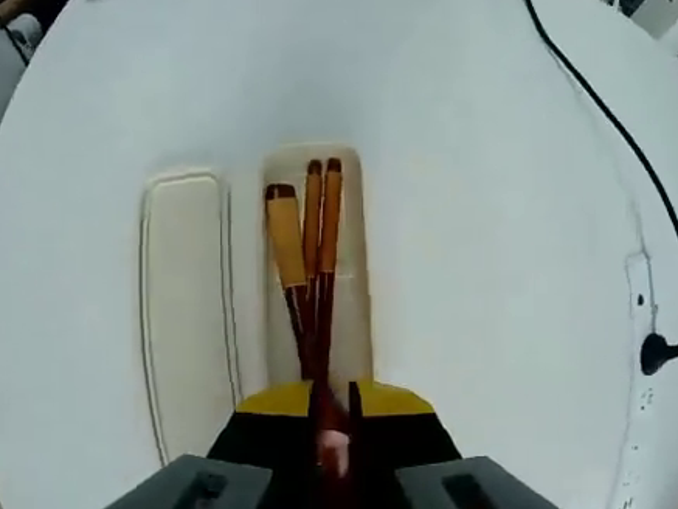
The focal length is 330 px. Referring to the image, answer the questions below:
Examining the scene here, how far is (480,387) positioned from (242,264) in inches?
5.96

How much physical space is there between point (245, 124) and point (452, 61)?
0.541ft

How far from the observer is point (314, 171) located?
17.6 centimetres

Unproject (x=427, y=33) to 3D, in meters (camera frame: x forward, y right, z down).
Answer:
(0.217, 0.075, -0.179)

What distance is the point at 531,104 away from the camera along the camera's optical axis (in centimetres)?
21.3

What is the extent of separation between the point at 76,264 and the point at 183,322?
8.7 cm

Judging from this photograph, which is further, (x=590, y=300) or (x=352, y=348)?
(x=590, y=300)

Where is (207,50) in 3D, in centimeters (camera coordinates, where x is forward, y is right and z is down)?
(19.7, -9.8, -15.2)

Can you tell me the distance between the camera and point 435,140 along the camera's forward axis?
0.641ft

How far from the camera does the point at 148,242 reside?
166mm

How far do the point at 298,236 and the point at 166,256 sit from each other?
0.250 ft

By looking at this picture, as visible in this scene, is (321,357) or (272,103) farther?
(272,103)

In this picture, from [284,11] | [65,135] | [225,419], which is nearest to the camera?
[225,419]

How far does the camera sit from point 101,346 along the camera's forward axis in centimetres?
15.2

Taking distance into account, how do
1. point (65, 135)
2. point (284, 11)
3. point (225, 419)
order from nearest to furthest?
point (225, 419)
point (65, 135)
point (284, 11)

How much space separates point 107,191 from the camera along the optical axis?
170 millimetres

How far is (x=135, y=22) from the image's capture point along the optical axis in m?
0.201

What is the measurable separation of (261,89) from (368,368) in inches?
7.15

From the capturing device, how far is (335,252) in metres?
0.167

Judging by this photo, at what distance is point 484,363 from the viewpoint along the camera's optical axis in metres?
0.171

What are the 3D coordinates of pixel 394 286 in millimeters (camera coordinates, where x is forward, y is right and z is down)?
(175, 30, 17)

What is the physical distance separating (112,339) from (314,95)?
19.7 centimetres

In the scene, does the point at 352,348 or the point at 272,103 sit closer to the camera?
the point at 352,348
